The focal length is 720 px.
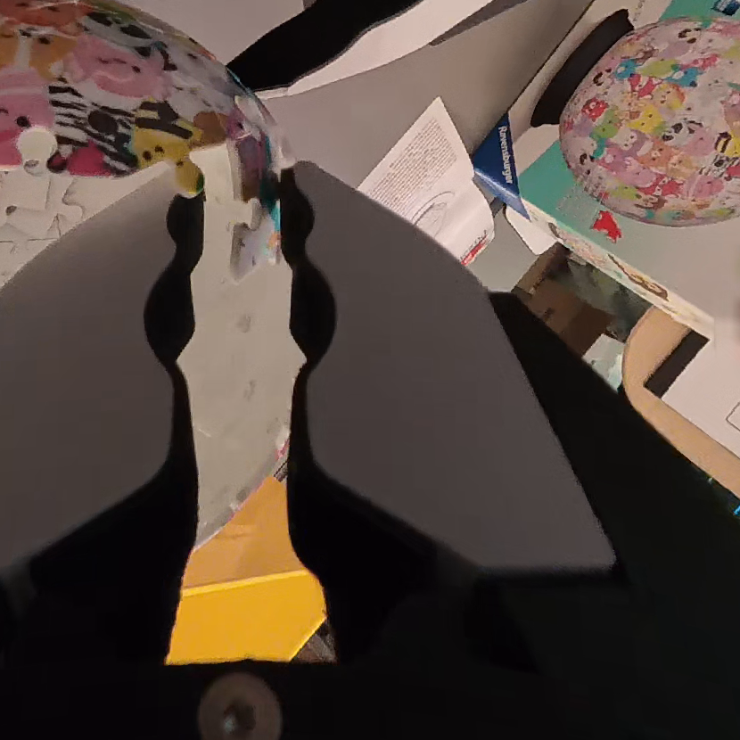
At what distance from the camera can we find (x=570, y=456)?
8.2cm

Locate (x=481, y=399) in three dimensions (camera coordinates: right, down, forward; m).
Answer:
(0.012, 0.002, 0.086)

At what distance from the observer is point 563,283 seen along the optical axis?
3.673 m

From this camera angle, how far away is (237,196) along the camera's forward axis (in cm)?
12.3

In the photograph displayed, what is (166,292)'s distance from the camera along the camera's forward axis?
96 mm

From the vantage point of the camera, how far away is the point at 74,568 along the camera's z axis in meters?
0.068

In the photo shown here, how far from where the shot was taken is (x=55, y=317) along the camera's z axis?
8.8cm

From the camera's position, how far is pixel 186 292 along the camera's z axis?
0.104 meters

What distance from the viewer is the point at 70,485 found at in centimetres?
7.1

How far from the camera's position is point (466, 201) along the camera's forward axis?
464 mm
